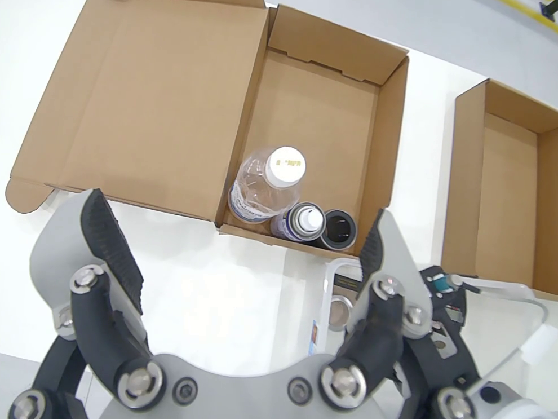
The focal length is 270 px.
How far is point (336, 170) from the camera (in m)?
0.417
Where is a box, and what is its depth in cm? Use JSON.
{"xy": [174, 75], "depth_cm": 35.5}
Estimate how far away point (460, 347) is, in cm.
22.5
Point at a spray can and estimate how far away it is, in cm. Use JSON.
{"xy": [305, 222], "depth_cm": 29.8}
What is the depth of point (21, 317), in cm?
32.9
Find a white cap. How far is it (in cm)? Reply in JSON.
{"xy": [284, 164], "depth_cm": 21.2}
